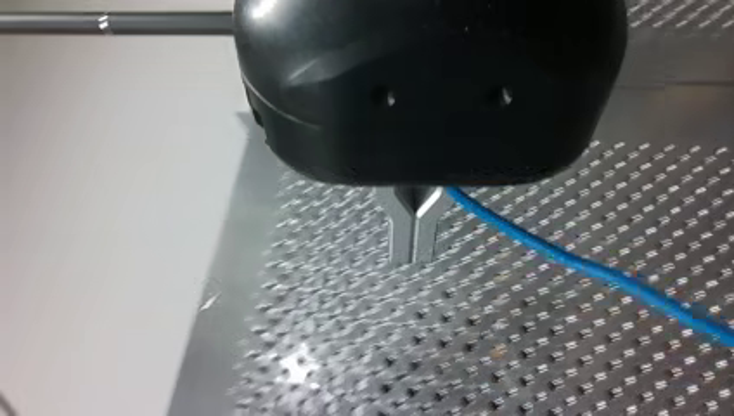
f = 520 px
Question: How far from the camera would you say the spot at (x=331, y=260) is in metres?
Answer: In this image, the depth of the spot at (x=331, y=260) is roughly 0.451 m.

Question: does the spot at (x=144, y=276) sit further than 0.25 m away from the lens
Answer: Yes.

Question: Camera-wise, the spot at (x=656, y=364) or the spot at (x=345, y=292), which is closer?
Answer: Of the spot at (x=656, y=364) and the spot at (x=345, y=292), the shallower in depth is the spot at (x=656, y=364).

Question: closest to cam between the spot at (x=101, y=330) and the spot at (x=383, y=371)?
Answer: Of the spot at (x=101, y=330) and the spot at (x=383, y=371), the shallower in depth is the spot at (x=383, y=371).

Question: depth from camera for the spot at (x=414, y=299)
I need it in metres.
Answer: The estimated depth of the spot at (x=414, y=299) from the camera is 0.425 m.

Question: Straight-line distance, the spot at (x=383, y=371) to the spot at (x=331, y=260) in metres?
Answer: The spot at (x=383, y=371) and the spot at (x=331, y=260) are 0.104 m apart.

